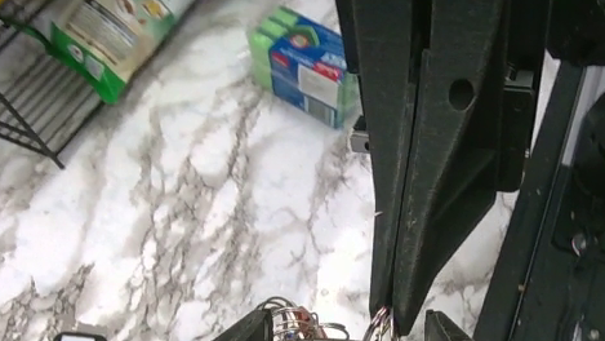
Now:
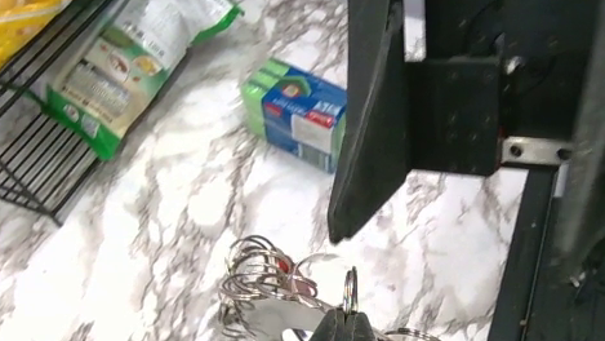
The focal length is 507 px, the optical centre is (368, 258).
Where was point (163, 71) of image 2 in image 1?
[170, 16]
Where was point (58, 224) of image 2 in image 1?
[61, 166]
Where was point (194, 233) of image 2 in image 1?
[196, 181]
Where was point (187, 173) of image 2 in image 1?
[191, 122]
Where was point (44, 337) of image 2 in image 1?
[44, 277]
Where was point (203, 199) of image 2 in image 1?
[206, 149]
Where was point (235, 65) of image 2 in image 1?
[244, 13]
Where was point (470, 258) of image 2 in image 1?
hidden
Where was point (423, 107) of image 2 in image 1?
moved
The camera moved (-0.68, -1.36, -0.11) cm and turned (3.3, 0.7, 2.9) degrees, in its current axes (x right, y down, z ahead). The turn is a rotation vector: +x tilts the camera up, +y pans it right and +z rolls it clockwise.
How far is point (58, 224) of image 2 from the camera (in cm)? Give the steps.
Match in image 1: (61, 166)
Lens distortion: small
With the camera's turn undone = (61, 166) rotated by (-3.3, -0.7, -2.9) degrees = (51, 211)
Parallax in y = 211 - 224 = -13 px
Pixels from centre = 211 - 258 = -47 px
Depth = (focal length * move down - pixels from centre * move ahead) / parallax = (507 * (-1.36) - (-47) * (-0.11)) / (-13) = (-689.52 - 5.17) / (-13) = -694.69 / (-13) = 53.4 cm
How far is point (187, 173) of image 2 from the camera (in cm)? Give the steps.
Match in image 1: (191, 122)
Lens distortion: small
With the camera's turn undone = (191, 122) rotated by (-3.3, -0.7, -2.9) degrees = (181, 161)
Parallax in y = 161 - 173 = -12 px
Pixels from centre = 161 - 258 = -97 px
Depth = (focal length * move down - pixels from centre * move ahead) / parallax = (507 * (-1.36) - (-97) * (-0.11)) / (-12) = (-689.52 - 10.67) / (-12) = -700.19 / (-12) = 58.3 cm
